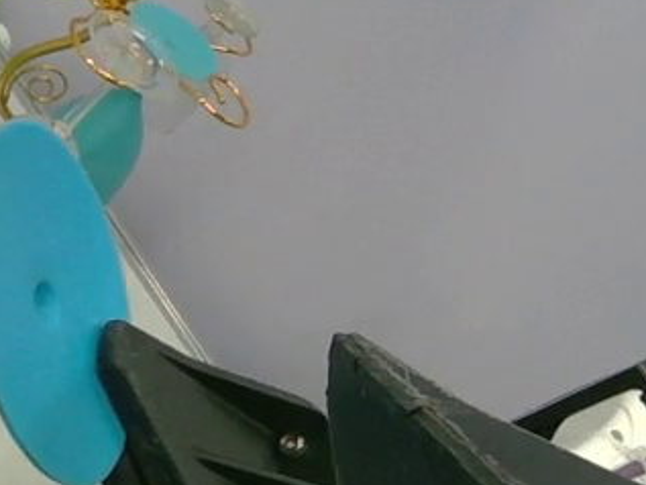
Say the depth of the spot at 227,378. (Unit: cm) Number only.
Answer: 22.8
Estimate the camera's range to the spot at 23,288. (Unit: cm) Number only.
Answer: 16.2
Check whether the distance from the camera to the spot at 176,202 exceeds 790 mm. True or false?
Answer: true
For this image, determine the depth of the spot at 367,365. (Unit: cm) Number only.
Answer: 12.7
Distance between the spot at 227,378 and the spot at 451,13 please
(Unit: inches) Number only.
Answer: 27.6
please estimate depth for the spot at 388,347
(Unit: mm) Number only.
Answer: 968
